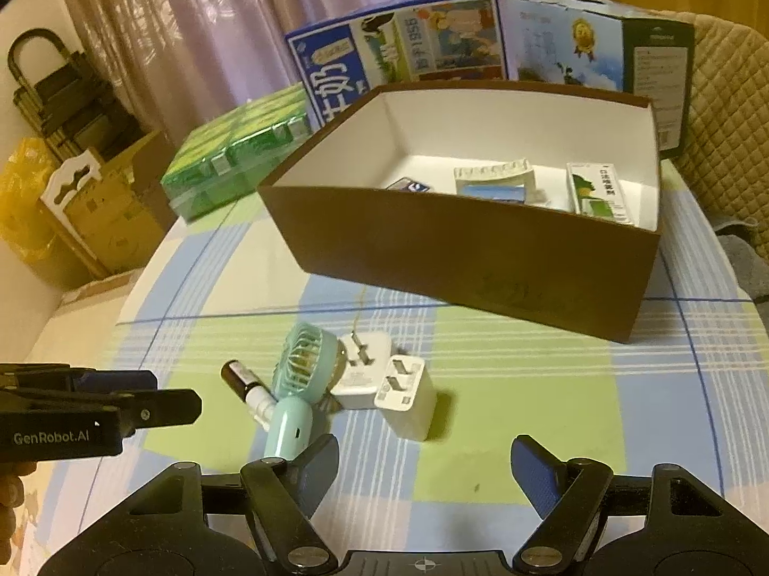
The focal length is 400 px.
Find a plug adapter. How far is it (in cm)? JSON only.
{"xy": [370, 349], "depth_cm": 31.0}
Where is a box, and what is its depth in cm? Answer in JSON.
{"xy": [551, 265], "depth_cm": 26.5}
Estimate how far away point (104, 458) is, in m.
0.33
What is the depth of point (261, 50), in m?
1.12
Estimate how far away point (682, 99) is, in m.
0.35
